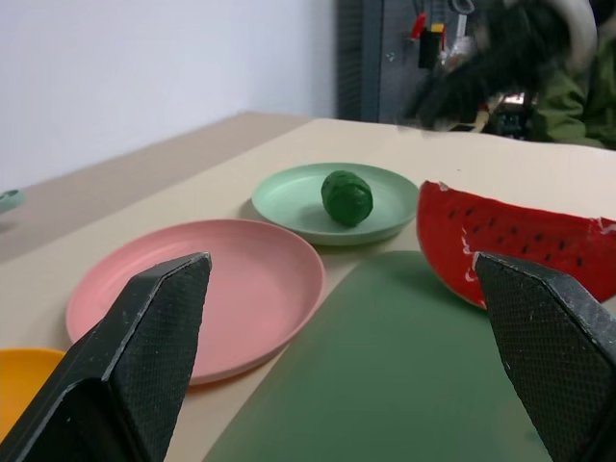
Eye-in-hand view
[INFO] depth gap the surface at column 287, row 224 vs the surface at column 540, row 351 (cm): 33.4
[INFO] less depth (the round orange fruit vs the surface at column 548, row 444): No round orange fruit visible.
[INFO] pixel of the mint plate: column 289, row 200
